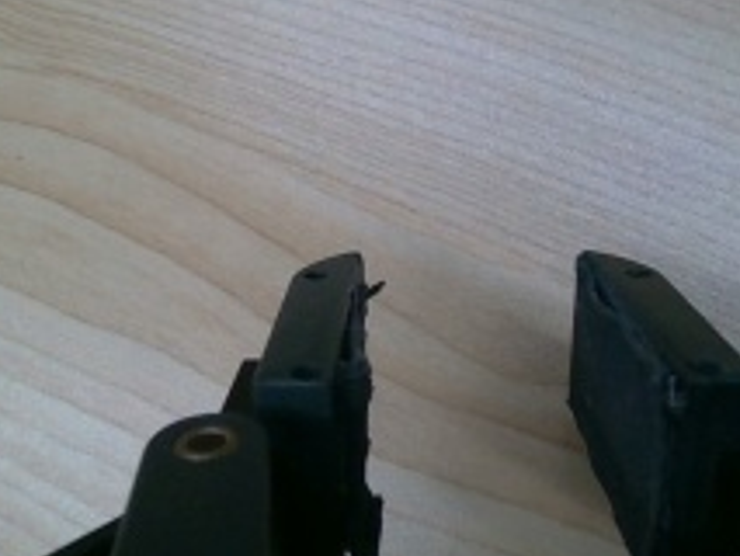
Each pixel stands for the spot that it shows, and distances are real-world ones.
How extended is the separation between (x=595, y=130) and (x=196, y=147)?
0.248ft

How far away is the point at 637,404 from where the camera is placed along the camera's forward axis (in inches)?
2.93

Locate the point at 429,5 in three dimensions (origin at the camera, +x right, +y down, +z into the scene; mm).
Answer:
(11, -52, 142)

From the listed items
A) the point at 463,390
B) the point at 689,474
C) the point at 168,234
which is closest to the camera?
the point at 689,474

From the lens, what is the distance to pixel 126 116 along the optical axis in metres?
0.154

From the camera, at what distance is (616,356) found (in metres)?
0.080

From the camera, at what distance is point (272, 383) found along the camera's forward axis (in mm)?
71

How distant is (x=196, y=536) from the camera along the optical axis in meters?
0.058

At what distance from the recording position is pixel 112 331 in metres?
0.144

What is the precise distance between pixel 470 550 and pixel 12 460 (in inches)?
3.38

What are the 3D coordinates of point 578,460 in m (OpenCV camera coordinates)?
(0.033, 0.028, 0.117)

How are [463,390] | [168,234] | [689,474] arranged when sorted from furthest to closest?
[168,234] > [463,390] > [689,474]

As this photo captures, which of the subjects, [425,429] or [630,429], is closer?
[630,429]

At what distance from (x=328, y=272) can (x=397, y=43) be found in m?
0.065

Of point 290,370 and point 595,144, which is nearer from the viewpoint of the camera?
point 290,370

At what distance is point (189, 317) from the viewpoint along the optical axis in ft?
0.460

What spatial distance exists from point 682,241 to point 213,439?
0.085 meters

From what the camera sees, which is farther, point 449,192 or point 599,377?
point 449,192

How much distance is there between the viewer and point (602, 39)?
0.432 feet

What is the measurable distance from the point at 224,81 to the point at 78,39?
3.7 cm

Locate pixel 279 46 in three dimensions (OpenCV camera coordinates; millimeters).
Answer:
(-18, -46, 149)

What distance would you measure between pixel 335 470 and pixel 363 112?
8.4cm

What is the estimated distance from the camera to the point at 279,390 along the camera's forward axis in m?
0.071
